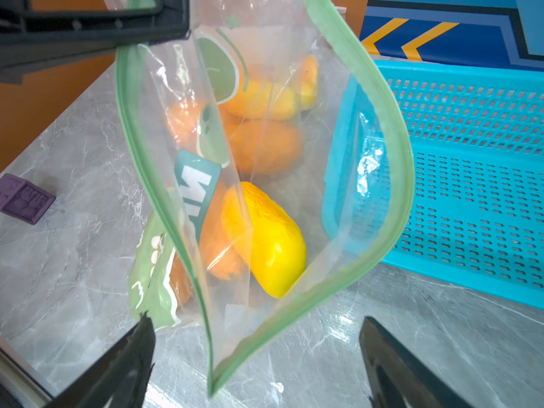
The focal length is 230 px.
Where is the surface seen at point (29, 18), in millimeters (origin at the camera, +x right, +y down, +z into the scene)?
(-76, -54, 65)

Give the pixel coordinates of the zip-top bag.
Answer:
(320, 197)

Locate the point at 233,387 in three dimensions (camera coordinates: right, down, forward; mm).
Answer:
(-45, 192, 259)

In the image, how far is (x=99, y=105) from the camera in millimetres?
498

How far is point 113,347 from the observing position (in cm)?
7.4

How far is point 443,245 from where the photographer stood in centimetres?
31.5

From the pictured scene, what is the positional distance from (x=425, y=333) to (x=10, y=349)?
0.529 metres

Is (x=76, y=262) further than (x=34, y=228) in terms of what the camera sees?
No

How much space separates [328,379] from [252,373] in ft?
0.276

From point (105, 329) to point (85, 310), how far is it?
0.044m

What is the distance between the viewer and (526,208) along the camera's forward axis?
0.324 m

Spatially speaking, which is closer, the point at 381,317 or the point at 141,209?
the point at 381,317

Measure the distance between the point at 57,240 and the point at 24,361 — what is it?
15.7 cm

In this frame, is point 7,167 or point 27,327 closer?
point 27,327

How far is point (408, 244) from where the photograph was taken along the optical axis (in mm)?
313

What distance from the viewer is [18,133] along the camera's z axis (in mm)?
462

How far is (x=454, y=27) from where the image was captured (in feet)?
1.448

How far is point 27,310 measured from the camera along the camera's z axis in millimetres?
310

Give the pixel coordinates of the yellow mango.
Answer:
[265,240]
